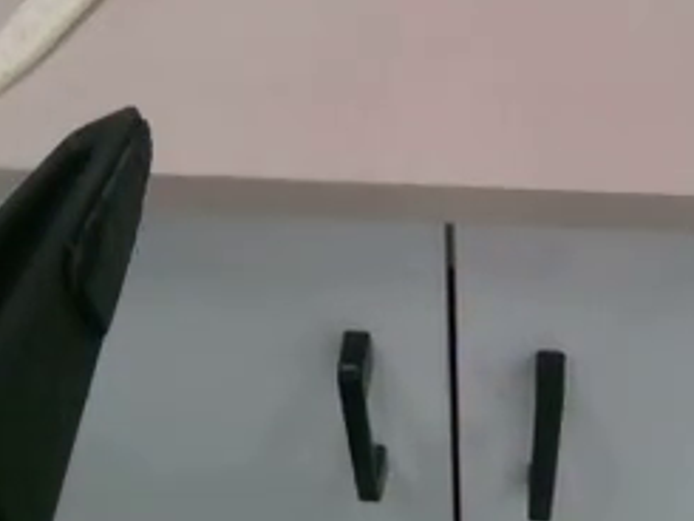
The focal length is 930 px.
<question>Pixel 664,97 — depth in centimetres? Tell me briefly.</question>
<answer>About 34.4 cm.</answer>
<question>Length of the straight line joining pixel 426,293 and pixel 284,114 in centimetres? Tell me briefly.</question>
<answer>Around 8.9 cm, point to point.</answer>
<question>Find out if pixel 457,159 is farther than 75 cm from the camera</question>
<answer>No.</answer>
